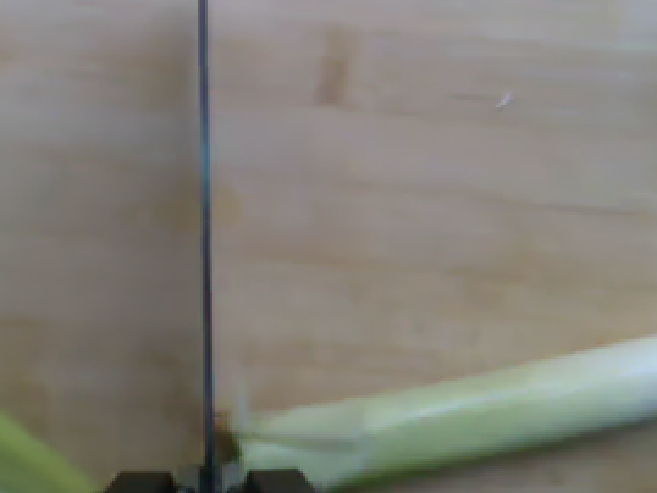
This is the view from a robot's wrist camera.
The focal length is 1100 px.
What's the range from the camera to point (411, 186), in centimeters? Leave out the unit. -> 27.6
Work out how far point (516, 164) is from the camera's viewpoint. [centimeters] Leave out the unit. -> 27.9
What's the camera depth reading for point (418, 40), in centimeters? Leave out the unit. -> 27.2
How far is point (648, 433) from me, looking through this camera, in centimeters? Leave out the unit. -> 29.2
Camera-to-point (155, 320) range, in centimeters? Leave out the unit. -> 27.1
